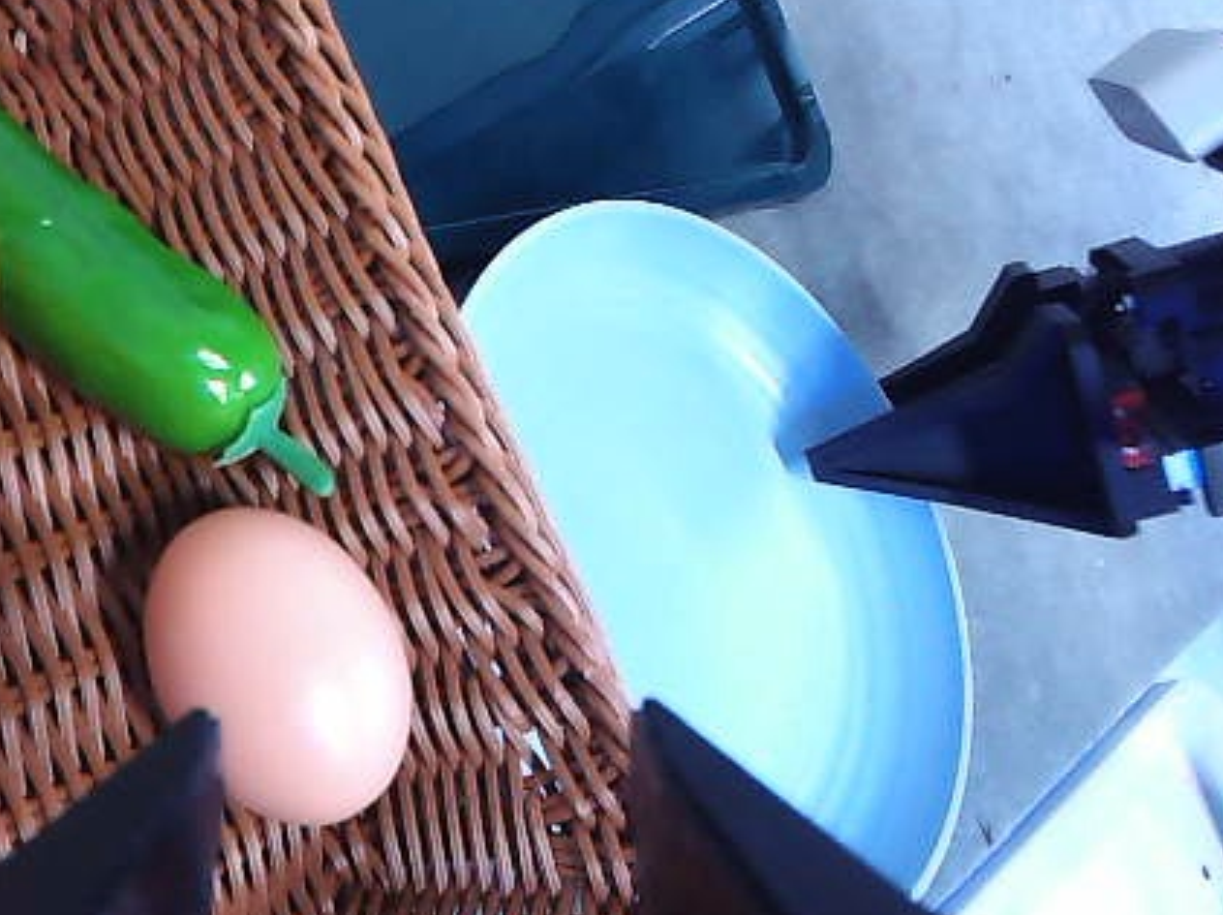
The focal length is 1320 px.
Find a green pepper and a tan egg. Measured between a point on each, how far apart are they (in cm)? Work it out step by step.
Green pepper: at (94, 294), depth: about 23.6 cm
Tan egg: at (274, 634), depth: about 23.0 cm
Offset across the image: about 6.8 cm
Depth offset = 23.6 - 23.0 = 0.6 cm
Total distance = sqrt(offset across the image^2 + depth offset^2) = sqrt(6.8^2 + 0.6^2) = 6.8 cm
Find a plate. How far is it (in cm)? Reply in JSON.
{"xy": [669, 373], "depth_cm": 39.1}
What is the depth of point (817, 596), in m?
0.40
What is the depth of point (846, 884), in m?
0.09
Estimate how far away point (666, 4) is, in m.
0.45
